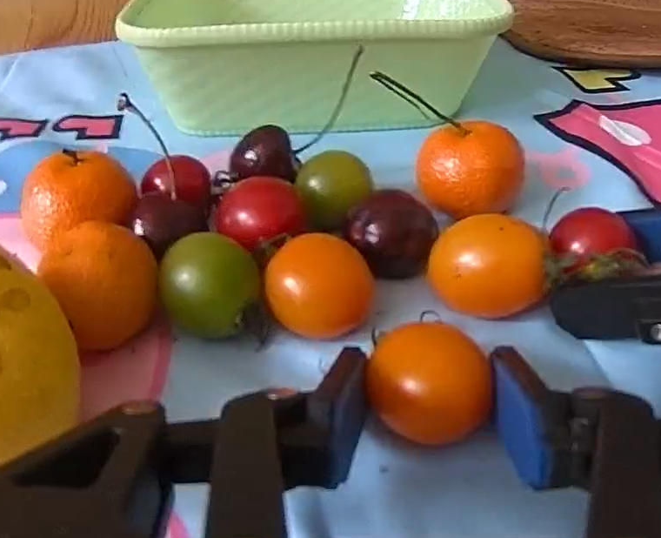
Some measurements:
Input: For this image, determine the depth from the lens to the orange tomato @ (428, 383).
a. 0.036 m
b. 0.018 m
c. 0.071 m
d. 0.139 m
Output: d. 0.139 m
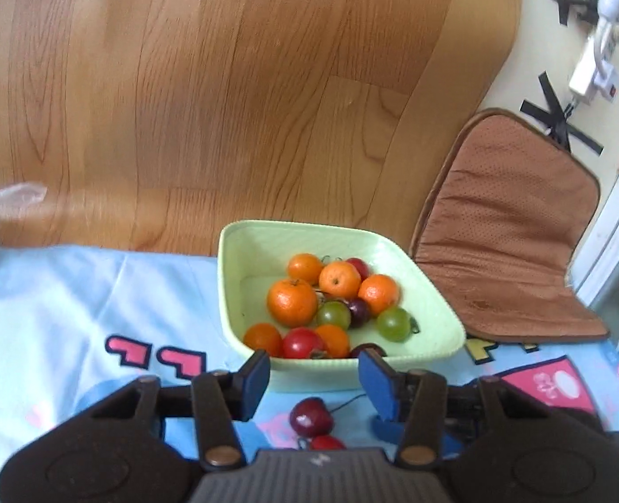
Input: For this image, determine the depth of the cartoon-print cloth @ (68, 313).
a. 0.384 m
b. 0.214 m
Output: b. 0.214 m
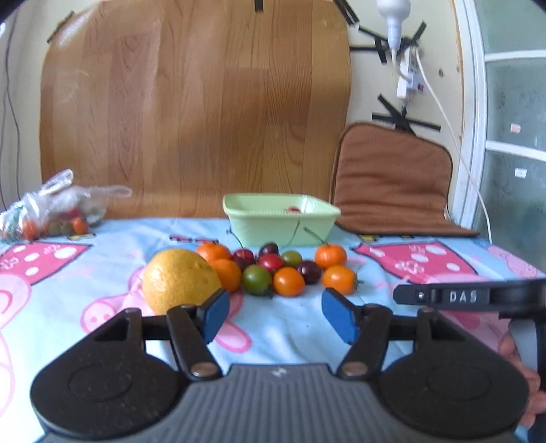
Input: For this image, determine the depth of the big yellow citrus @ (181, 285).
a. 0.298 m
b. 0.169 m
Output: b. 0.169 m
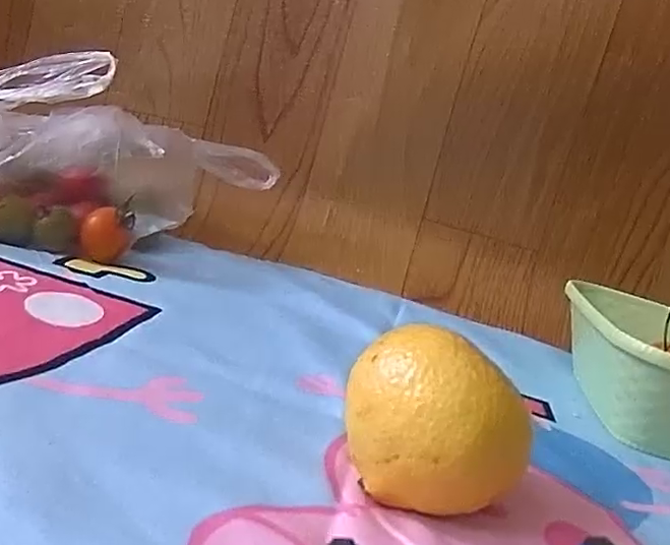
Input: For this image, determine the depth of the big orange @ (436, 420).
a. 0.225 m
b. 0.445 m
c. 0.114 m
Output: a. 0.225 m
